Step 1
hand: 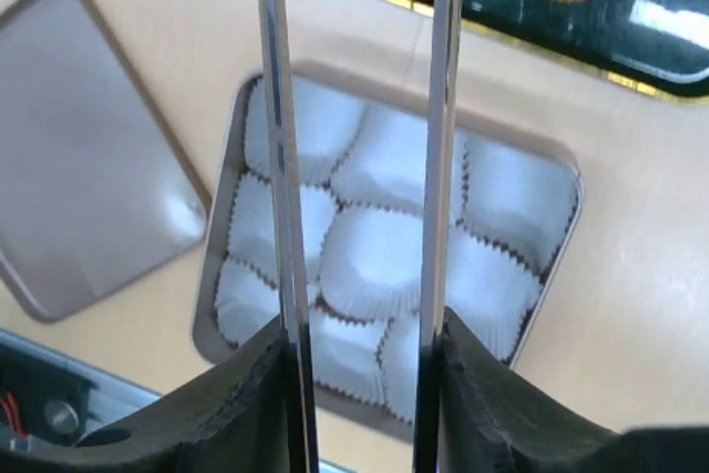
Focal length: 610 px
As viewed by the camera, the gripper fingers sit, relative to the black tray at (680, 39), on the left.
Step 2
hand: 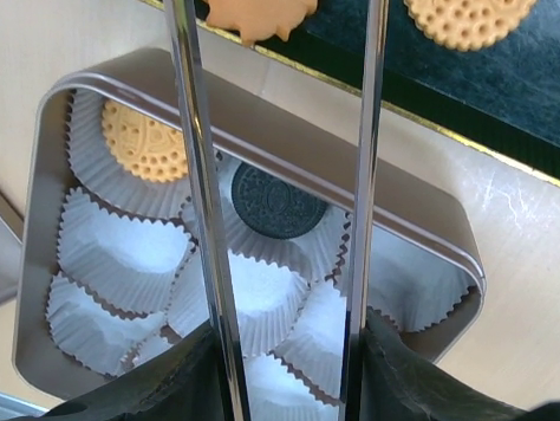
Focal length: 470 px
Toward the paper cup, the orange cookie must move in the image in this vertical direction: down.
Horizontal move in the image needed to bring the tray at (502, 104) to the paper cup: left.
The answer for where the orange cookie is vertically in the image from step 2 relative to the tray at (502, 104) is up.
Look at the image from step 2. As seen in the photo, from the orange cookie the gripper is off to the right.
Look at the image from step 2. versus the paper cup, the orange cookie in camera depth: closer
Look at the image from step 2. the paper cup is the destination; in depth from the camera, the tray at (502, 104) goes farther
